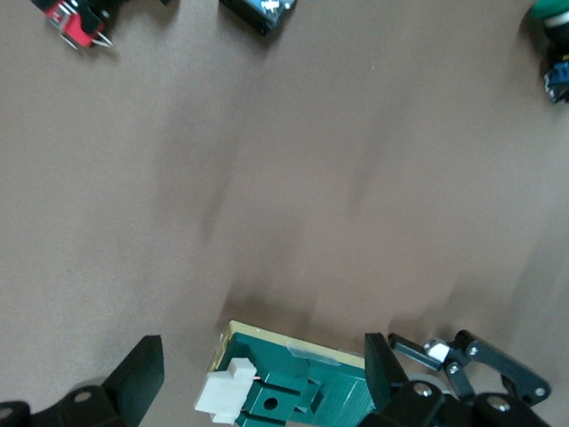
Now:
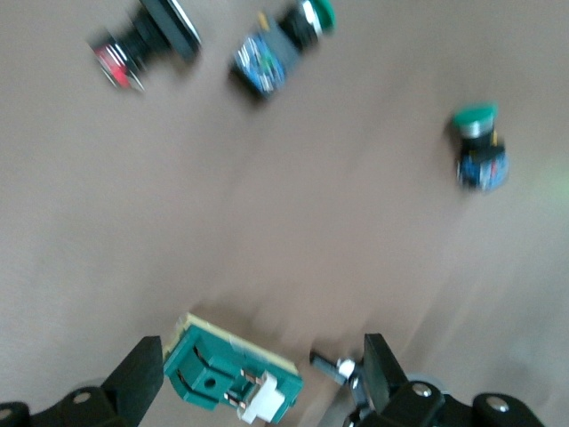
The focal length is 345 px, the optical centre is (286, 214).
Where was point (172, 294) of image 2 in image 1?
[206, 300]
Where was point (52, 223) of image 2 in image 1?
[46, 240]
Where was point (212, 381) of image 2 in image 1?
[273, 400]
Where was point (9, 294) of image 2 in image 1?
[18, 330]
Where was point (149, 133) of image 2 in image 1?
[136, 106]
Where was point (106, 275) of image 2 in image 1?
[123, 290]
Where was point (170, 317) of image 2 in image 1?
[210, 327]
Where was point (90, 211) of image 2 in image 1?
[86, 217]
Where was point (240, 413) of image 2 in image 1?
out of view
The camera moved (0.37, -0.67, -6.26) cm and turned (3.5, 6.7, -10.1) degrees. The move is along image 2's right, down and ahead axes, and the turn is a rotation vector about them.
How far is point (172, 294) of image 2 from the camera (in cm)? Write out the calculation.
Same point in image 1: (206, 300)
Lens distortion: small
Without the rotation = (206, 300) rotated by (-3.5, -6.7, 10.1) degrees = (144, 306)
Shift in x = 144 - 172 = -28 px
Pixels from centre = 144 - 286 = -142 px
Depth = (focal length * move right - pixels from centre * move ahead) / shift = (345 * 0.37 - (-142) * (-6.26)) / (-28) = (127.65 - 888.92) / (-28) = -761.27 / (-28) = 27.2 cm
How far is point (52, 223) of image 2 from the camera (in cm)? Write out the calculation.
Same point in image 1: (46, 240)
Lens distortion: small
Without the rotation = (46, 240) rotated by (-3.5, -6.7, 10.1) degrees = (-23, 214)
Shift in x = -23 - 52 = -75 px
Pixels from centre = -23 - 286 = -309 px
Depth = (focal length * move right - pixels from centre * move ahead) / shift = (345 * 0.37 - (-309) * (-6.26)) / (-75) = (127.65 - 1934.34) / (-75) = -1806.69 / (-75) = 24.1 cm
